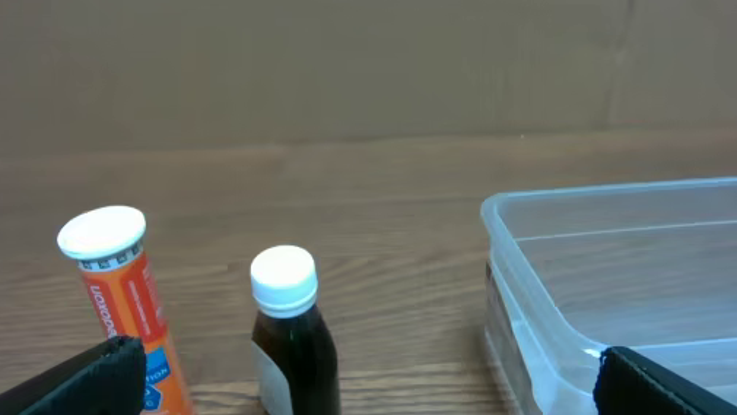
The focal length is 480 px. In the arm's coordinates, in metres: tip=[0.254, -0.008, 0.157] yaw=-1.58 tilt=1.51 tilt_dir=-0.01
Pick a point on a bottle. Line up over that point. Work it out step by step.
Bottle: at (295, 348)
Where the gripper would land: below the image
Offset right in the image ≈ -0.034 m
Offset up in the image ≈ 0.091 m
Image right, in the arm's axes = (cos(yaw), sin(yaw)) = (cos(-1.58), sin(-1.58)) = (-0.009, -1.000)
Image up, in the arm's axes = (-sin(yaw), cos(yaw)) = (1.000, -0.009)
Move = offset right × image right + offset up × image up = -0.034 × (-0.009, -1.000) + 0.091 × (1.000, -0.009) = (0.091, 0.033) m
Goal = tip + move = (0.254, -0.008) + (0.091, 0.033) = (0.345, 0.025) m
Distance to move = √(0.091² + 0.033²) = 0.097 m
Lined up already (within 0.02 m)? 0.097 ≥ 0.02, so no
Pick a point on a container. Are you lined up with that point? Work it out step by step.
Container: at (677, 269)
Where the gripper would land: below the image
Offset right in the image ≈ 0.222 m
Offset up in the image ≈ 0.204 m
Image right, in the arm's axes = (cos(yaw), sin(yaw)) = (cos(-1.58), sin(-1.58)) = (-0.009, -1.000)
Image up, in the arm's axes = (-sin(yaw), cos(yaw)) = (1.000, -0.009)
Move = offset right × image right + offset up × image up = 0.222 × (-0.009, -1.000) + 0.204 × (1.000, -0.009) = (0.202, -0.224) m
Goal = tip + move = (0.254, -0.008) + (0.202, -0.224) = (0.456, -0.232) m
Distance to move = √(0.202² + (-0.224)²) = 0.302 m
Lined up (within 0.02 m)? 0.302 ≥ 0.02, so no
